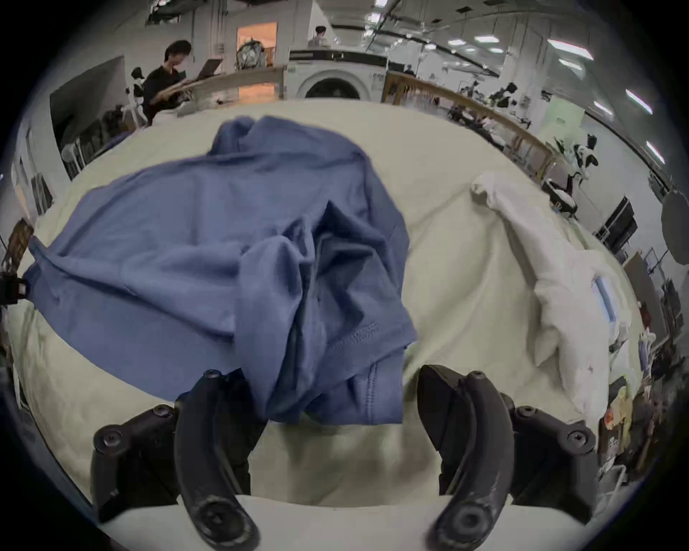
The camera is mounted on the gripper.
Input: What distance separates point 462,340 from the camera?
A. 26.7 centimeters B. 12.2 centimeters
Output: B.
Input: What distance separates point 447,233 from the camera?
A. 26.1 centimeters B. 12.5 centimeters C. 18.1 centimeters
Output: C.
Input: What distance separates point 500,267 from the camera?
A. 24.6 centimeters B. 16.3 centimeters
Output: B.
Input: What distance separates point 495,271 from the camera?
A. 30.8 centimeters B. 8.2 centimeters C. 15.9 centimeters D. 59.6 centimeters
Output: C.
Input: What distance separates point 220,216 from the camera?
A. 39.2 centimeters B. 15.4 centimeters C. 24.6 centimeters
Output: B.
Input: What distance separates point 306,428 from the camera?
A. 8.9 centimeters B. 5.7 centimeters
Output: A.
